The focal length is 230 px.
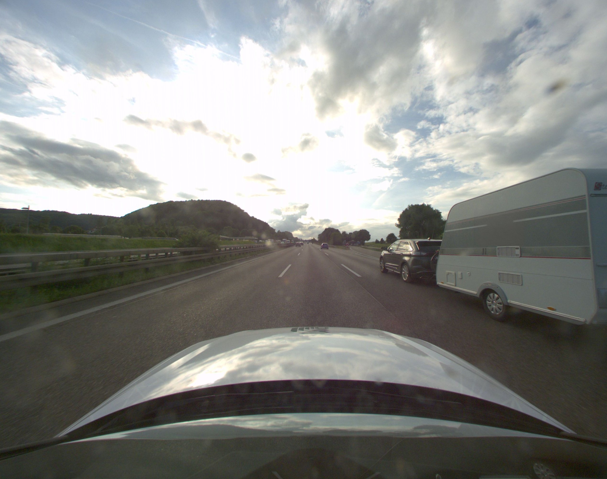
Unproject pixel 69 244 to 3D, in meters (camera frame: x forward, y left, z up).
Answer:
(27.96, 27.91, -0.57)

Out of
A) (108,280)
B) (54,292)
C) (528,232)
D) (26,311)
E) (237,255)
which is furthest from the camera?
(237,255)

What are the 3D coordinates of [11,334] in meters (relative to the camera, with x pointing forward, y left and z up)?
(3.98, 4.94, -1.59)

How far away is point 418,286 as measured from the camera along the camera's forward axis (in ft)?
25.2

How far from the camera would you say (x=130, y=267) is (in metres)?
8.62

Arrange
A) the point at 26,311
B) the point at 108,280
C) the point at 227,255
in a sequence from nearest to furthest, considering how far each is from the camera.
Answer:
1. the point at 26,311
2. the point at 108,280
3. the point at 227,255

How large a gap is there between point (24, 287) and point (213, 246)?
33.4 feet

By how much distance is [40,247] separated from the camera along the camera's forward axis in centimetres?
2444

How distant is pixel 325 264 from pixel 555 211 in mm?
12643

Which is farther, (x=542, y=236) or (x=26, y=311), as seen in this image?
(x=26, y=311)

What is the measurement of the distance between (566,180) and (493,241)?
1.53 meters

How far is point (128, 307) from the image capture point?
5703mm

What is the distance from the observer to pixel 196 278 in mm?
10145

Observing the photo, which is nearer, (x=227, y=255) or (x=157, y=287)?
(x=157, y=287)

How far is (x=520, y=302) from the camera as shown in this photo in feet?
12.6

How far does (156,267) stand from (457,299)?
11.0 meters

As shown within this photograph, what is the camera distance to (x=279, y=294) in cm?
688

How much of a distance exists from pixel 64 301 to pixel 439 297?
9.75 metres

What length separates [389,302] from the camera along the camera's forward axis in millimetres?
5758

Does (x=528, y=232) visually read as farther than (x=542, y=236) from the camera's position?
Yes

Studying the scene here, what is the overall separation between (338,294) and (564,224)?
4733 millimetres

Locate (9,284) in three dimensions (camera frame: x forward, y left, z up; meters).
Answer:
(5.21, 6.51, -0.98)

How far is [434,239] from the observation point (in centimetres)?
751
